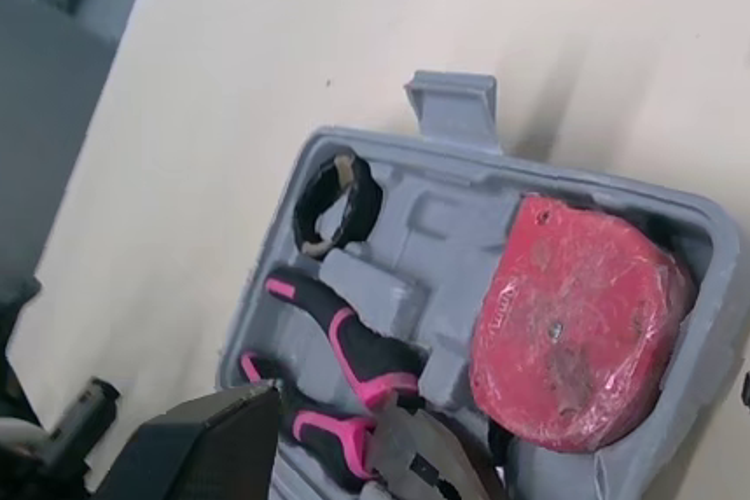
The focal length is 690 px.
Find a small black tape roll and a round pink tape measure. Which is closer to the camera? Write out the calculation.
Small black tape roll: pixel (331, 200), depth ~ 28.3 cm
Round pink tape measure: pixel (574, 324), depth ~ 17.0 cm
Comparison: 17.0 < 28.3
Answer: round pink tape measure
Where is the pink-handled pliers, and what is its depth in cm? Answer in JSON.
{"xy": [430, 464], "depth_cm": 19.8}
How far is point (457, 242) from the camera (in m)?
0.22
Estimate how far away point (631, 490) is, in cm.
15.1
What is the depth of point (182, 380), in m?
0.38
